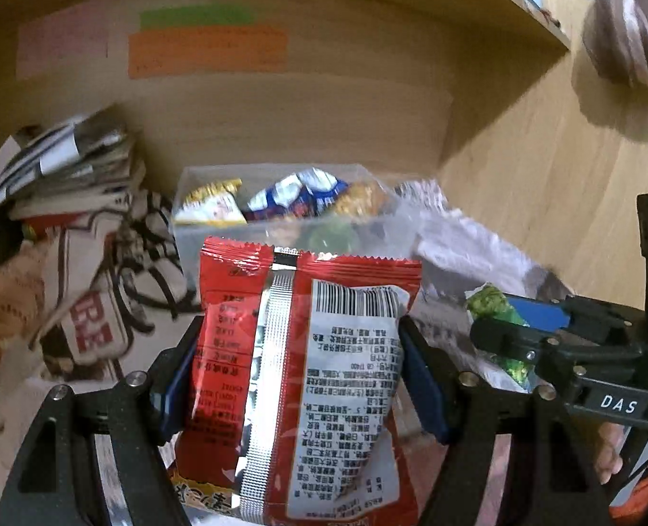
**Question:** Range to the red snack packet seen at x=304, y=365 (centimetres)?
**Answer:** approx. 8.4 cm

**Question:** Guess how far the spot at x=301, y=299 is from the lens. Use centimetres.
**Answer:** approx. 9.7 cm

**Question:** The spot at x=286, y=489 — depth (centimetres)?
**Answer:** approx. 6.5 cm

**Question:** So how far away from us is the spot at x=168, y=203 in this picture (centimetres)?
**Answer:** approx. 31.1 cm

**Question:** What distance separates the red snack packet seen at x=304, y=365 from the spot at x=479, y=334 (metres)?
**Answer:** approx. 0.106 m

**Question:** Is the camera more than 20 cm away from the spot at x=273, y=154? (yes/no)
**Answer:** yes

